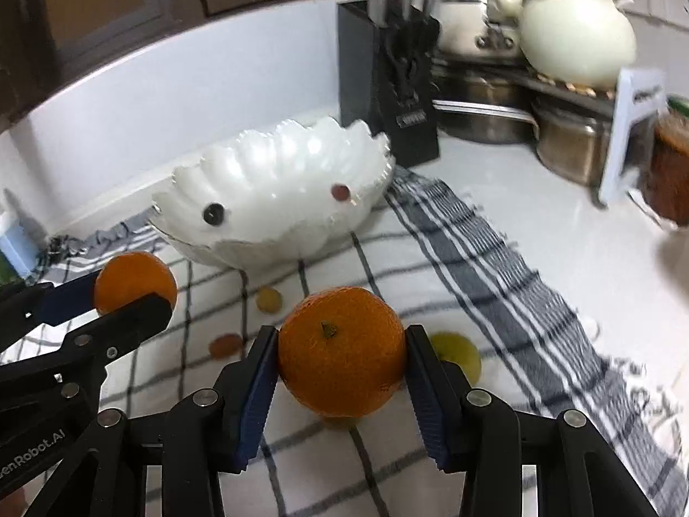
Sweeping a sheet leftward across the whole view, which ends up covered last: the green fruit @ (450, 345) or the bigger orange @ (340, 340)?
the bigger orange
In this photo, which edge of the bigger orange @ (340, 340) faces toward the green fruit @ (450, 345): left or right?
right
